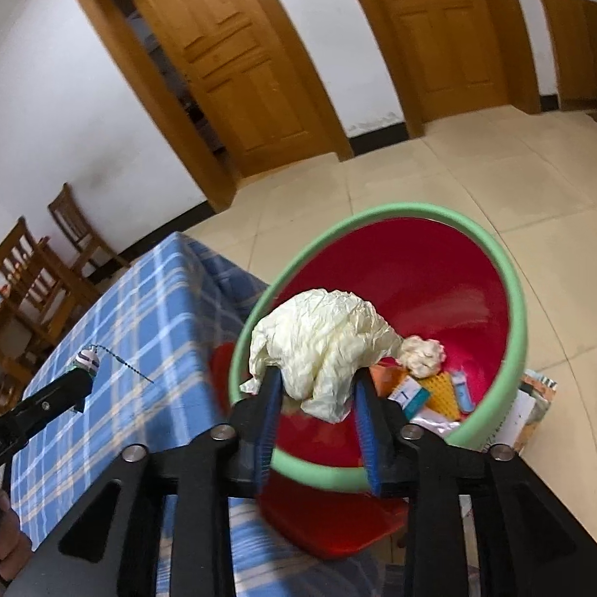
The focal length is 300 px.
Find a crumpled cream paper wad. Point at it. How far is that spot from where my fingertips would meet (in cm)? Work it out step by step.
Where the fingertips would meet: pixel (323, 379), depth ≈ 12.9 cm
Crumpled cream paper wad: pixel (323, 349), depth ≈ 11.1 cm
Ahead = object depth - fingertip depth = 11.1 - 12.9 = -1.8 cm
Right of the fingertips ≈ 0.0 cm
Down from the fingertips ≈ -1.7 cm
Distance = sqrt(ahead^2 + right^2 + down^2) = sqrt((-1.8)^2 + 0.0^2 + (-1.7)^2) = 2.5 cm
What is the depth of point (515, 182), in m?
0.997
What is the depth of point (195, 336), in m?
0.255
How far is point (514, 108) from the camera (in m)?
1.422
